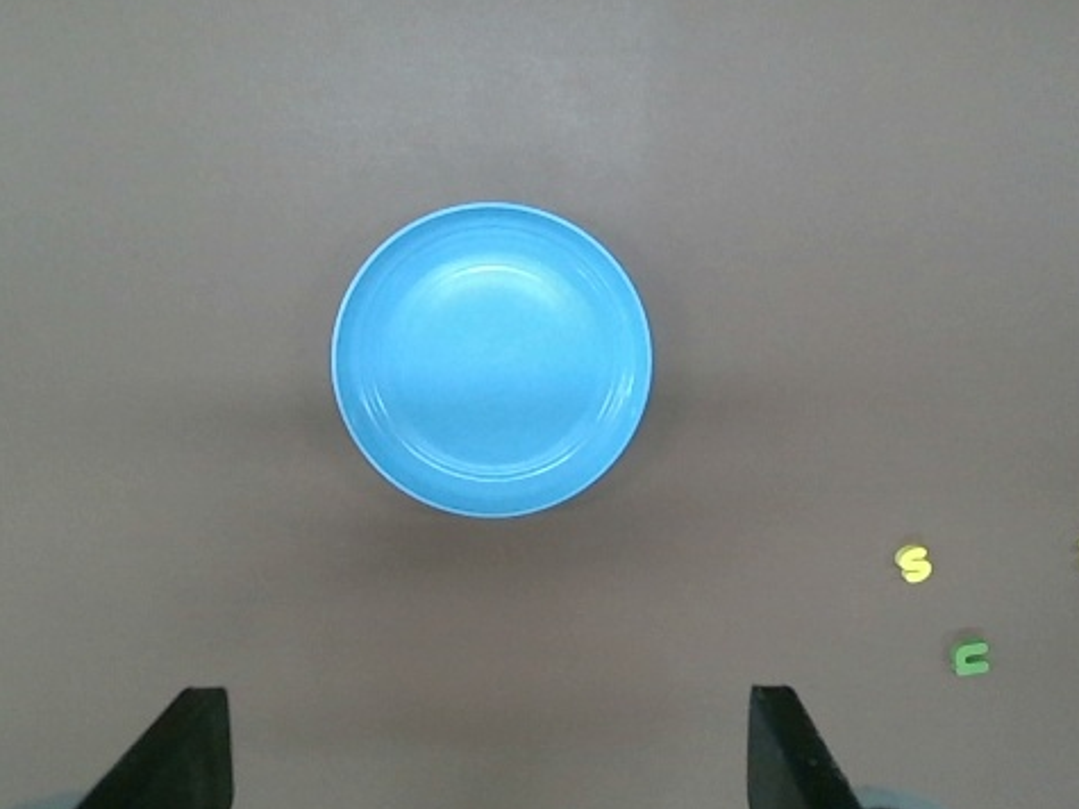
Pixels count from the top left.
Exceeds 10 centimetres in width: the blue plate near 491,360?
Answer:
Yep.
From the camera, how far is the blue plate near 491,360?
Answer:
567 millimetres.
